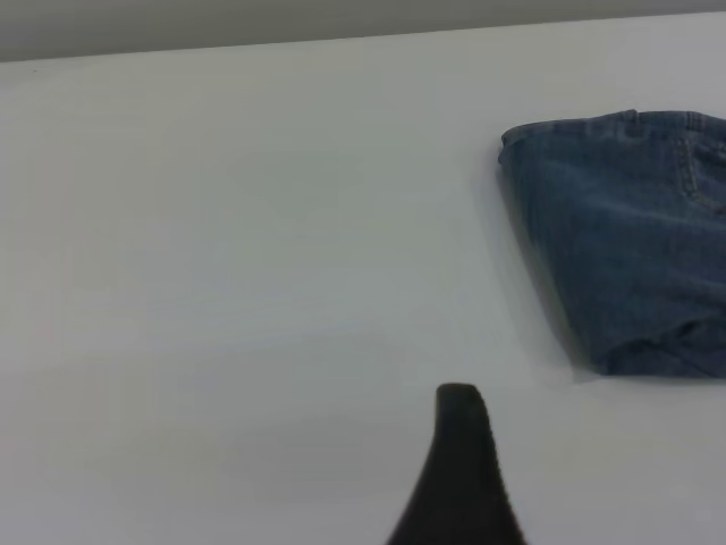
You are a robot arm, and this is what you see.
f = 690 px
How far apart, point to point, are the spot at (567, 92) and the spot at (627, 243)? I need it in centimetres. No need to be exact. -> 24
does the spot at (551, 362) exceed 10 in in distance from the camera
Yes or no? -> Yes
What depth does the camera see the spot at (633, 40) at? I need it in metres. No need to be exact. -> 0.75
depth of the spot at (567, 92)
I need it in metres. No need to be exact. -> 0.70
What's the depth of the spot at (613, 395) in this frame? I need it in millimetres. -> 503
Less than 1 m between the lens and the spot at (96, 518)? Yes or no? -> Yes
